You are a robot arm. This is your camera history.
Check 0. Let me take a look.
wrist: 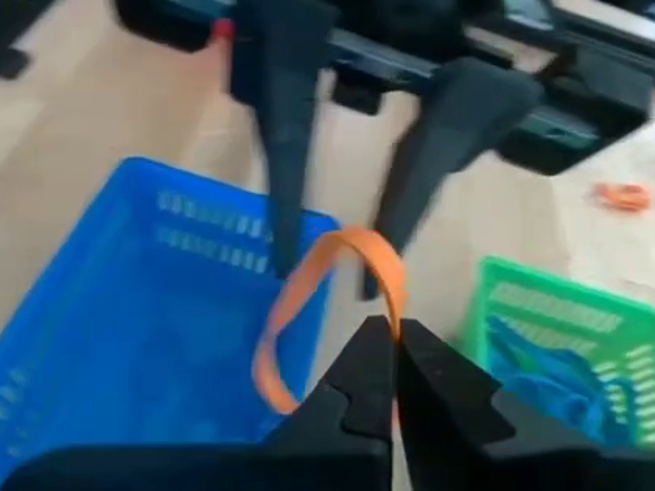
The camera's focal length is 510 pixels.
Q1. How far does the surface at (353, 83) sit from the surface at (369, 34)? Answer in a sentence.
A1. Going straight from the surface at (369, 34) to the surface at (353, 83) covers 2.3 cm.

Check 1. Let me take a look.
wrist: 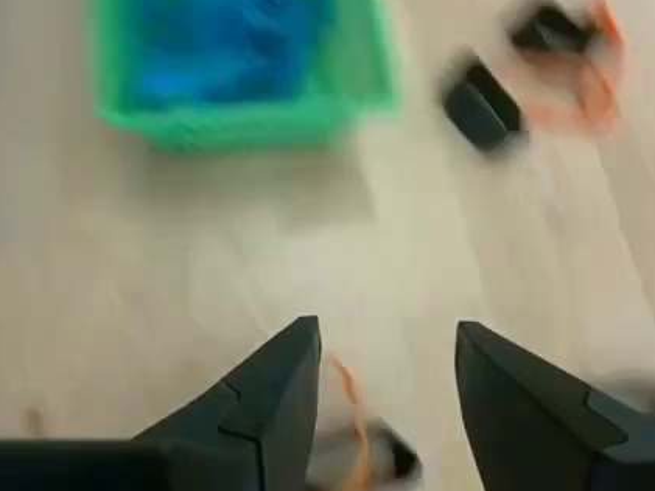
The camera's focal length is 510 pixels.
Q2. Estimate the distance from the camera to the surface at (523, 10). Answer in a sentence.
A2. The z-distance from the camera to the surface at (523, 10) is 30.0 cm.

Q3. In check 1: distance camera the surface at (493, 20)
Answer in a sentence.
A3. The camera's distance to the surface at (493, 20) comes out to 29.4 cm.

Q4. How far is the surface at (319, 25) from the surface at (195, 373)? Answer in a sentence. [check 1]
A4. Measured point to point, the surface at (319, 25) and the surface at (195, 373) are 17.0 cm apart.

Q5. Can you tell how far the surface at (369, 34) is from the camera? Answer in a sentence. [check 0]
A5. The camera depth at the surface at (369, 34) is 16.7 cm.

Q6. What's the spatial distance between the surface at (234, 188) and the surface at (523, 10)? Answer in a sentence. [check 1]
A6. distance from the surface at (234, 188) to the surface at (523, 10) is roughly 20.7 cm

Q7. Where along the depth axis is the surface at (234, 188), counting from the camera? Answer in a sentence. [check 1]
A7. Measured from the camera, the surface at (234, 188) is 24.1 cm away.

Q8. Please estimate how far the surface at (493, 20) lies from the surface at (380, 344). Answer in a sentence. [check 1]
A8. The Euclidean distance from the surface at (493, 20) to the surface at (380, 344) measures 20.1 cm.

